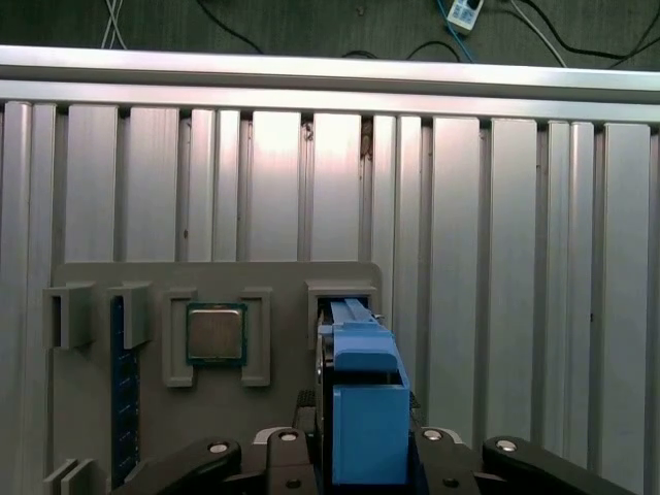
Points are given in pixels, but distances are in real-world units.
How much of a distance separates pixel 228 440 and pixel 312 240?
6.75 inches

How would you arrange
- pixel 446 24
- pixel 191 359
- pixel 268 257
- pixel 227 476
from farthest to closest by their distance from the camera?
pixel 446 24 > pixel 268 257 > pixel 191 359 > pixel 227 476

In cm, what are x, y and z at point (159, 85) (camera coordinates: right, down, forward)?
(-11.2, -11.1, 26.9)

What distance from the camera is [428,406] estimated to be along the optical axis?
0.271 meters

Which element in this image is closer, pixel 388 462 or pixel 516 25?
pixel 388 462

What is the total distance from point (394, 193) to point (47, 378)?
255mm

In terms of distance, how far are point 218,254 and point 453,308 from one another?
0.524ft

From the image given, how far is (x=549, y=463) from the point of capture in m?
0.102

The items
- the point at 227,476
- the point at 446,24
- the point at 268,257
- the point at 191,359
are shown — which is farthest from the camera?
the point at 446,24

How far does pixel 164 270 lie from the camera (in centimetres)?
25.8

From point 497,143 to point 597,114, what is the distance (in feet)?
0.238

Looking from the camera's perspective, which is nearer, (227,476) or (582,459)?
(227,476)

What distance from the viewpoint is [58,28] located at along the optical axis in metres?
1.094

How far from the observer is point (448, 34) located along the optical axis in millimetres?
1128

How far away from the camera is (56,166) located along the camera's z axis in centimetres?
26.6

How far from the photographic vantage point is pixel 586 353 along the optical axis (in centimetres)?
27.6

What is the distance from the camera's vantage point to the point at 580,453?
275mm

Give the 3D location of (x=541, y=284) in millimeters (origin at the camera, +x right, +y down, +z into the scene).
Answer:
(146, 22, 277)

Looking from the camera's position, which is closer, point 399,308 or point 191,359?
point 191,359

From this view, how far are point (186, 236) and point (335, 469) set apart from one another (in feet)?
0.649

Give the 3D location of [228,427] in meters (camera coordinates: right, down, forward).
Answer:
(-0.063, 0.111, 0.258)

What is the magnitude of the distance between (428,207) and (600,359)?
15.8cm

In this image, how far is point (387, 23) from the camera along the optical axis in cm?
112.0
